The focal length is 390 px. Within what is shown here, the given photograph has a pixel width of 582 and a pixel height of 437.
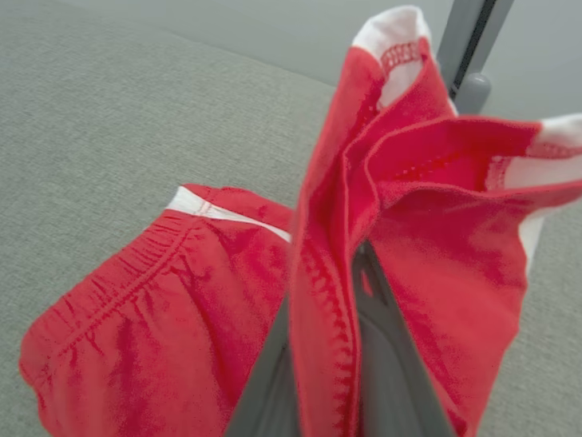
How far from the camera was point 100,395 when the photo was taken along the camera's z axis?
147 mm

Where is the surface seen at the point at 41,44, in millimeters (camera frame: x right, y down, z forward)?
(-205, -144, 347)

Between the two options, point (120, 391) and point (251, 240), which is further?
point (251, 240)

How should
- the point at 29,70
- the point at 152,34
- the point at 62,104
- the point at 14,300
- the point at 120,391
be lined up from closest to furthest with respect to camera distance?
the point at 120,391
the point at 14,300
the point at 62,104
the point at 29,70
the point at 152,34

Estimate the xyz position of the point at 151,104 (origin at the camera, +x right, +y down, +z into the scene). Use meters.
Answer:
(-0.099, -0.082, 0.296)

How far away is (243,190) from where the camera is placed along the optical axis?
22.4 cm

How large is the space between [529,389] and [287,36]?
1.890 ft

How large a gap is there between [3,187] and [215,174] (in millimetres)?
123

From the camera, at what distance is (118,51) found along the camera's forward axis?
0.342 m

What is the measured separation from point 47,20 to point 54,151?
18.3 centimetres

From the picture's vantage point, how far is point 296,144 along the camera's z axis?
0.894 feet

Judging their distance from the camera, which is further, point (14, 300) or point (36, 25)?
point (36, 25)

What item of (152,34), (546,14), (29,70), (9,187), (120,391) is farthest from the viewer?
(546,14)

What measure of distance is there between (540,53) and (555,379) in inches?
16.47

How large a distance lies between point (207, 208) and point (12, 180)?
13.6 centimetres

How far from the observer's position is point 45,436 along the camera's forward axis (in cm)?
17.5

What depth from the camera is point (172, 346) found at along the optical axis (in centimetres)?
15.3

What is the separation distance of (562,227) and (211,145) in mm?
236

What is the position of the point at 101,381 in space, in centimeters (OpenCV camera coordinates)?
(-6.8, 5.9, 14.9)

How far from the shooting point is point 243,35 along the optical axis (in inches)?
25.50

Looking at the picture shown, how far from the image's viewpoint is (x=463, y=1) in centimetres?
44.5

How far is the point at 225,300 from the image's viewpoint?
16.5 cm

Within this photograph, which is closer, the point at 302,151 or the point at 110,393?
the point at 110,393
